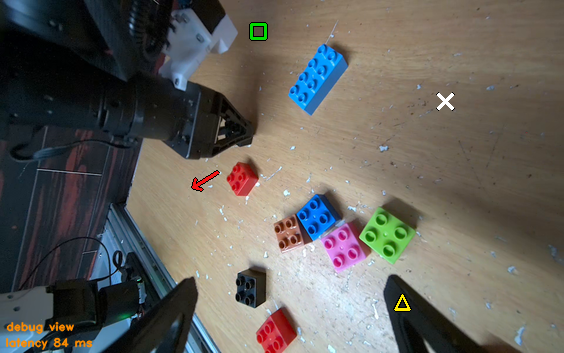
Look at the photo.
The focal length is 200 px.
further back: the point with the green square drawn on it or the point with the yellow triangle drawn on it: The point with the green square drawn on it
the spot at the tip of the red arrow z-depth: 35.8 cm
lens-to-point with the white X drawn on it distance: 16.4 cm
